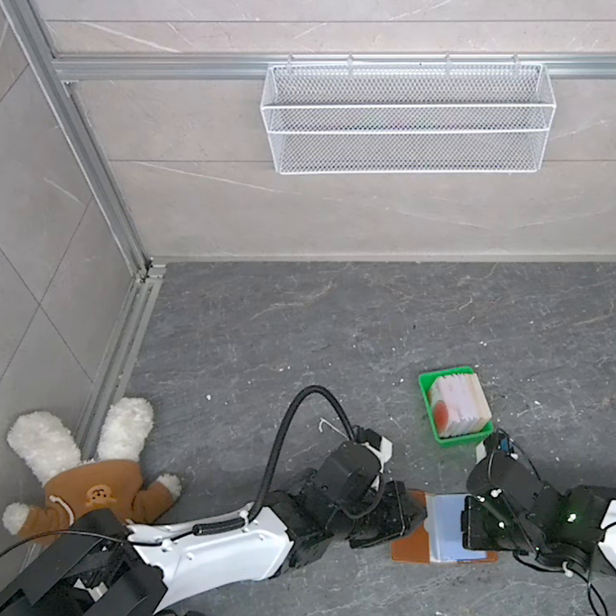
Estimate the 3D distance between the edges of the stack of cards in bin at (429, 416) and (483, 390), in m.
0.096
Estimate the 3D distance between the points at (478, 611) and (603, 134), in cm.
79.8
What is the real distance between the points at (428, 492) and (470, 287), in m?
0.443
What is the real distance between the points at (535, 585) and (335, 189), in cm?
75.8
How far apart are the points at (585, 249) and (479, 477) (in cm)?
73.3
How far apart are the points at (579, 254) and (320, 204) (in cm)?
55.4
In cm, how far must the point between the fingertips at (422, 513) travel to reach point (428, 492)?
5.9
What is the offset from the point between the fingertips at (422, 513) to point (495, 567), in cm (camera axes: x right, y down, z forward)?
10.4, 7.5, -0.5
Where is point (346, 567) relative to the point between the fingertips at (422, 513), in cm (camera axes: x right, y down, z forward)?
-10.7, 7.6, -0.3
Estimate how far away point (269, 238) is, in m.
1.227
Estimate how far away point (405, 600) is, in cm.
82.1
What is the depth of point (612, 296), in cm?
117.8
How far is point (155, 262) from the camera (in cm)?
126.6
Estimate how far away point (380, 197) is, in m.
1.152
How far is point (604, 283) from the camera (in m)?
1.198
